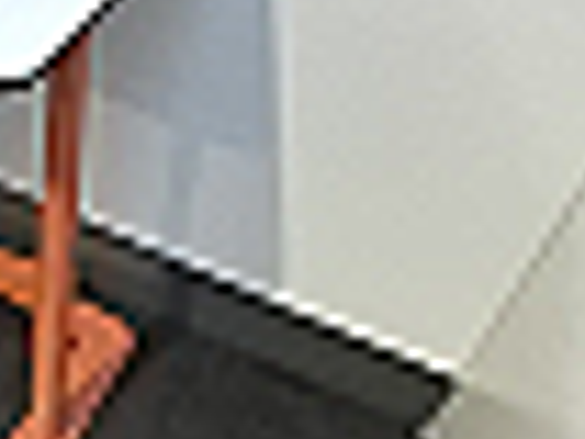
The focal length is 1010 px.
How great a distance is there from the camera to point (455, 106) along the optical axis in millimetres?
1090

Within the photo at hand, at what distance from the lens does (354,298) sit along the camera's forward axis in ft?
4.21

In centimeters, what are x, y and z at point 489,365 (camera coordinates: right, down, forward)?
(22.7, 17.0, 116.0)

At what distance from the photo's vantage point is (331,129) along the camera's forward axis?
1144 millimetres

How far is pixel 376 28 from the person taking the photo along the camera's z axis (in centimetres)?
105.9

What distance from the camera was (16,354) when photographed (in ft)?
4.02

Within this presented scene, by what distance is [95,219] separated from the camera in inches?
51.43

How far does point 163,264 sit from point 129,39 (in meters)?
0.29

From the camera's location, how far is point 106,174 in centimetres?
126.0

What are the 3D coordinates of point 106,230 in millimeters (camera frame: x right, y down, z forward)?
(-237, 15, 1285)

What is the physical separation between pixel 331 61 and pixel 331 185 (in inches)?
6.29

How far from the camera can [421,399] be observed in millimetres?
1307

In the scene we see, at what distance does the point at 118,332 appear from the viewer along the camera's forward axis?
1.28m

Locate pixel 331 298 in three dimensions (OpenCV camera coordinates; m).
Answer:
(0.050, 0.102, 1.292)

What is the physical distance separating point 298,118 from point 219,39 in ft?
0.41

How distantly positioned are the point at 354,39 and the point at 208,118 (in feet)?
0.67
